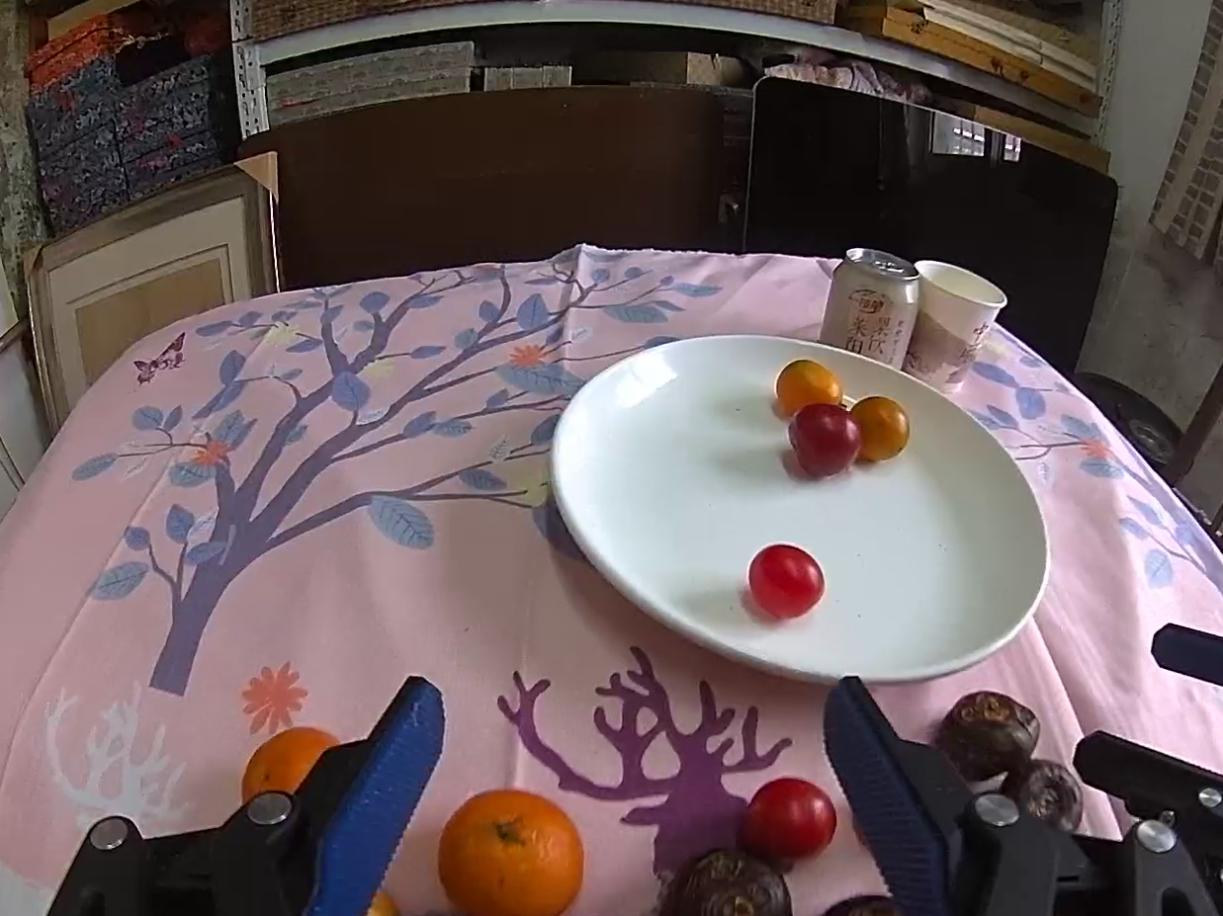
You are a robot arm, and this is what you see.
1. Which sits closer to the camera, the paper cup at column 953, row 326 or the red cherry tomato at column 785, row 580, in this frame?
The nearer one is the red cherry tomato.
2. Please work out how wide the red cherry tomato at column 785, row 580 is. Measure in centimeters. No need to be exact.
Somewhere near 3 cm.
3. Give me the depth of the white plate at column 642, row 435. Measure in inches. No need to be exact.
Estimated at 13 in.
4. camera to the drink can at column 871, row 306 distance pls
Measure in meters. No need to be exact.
Approximately 0.36 m.
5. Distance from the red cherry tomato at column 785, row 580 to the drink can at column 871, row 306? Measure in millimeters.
approx 228 mm
